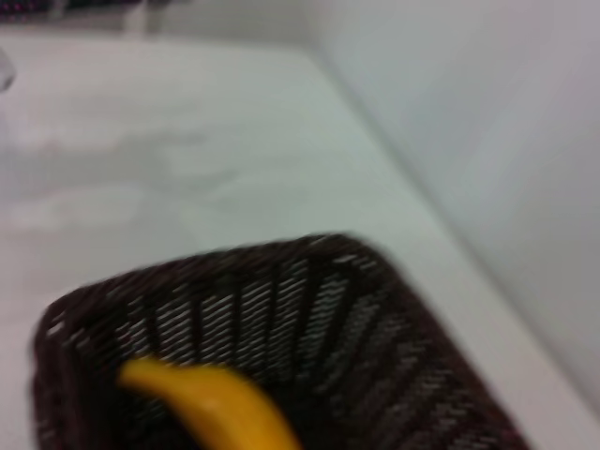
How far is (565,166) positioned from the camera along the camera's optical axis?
1.680 feet

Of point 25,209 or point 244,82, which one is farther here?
point 244,82

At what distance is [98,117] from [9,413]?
33.4cm

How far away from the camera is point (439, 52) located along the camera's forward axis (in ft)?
2.086

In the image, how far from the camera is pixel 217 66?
74.6 centimetres

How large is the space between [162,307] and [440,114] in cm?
42.8

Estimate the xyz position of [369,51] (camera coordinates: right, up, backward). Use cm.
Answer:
(8.3, 22.9, -74.4)

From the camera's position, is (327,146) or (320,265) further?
(327,146)

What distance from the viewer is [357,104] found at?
77.6 cm

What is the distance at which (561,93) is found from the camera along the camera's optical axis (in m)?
0.508

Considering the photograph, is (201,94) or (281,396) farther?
(201,94)

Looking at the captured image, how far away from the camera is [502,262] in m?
0.583

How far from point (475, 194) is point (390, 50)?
0.224 m

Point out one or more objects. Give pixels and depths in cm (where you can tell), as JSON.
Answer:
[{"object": "banana", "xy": [217, 404]}, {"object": "basket", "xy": [375, 328], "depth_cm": 38.0}]

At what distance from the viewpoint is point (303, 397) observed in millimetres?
416

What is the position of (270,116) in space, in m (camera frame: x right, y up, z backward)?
(-0.044, 0.134, -0.695)

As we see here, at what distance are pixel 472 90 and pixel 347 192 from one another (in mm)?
169

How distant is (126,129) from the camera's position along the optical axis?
593mm
